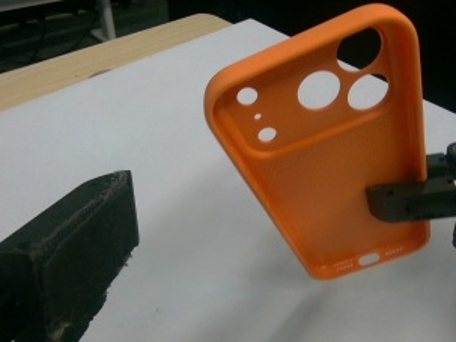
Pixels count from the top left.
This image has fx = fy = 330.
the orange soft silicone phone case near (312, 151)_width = 8 cm
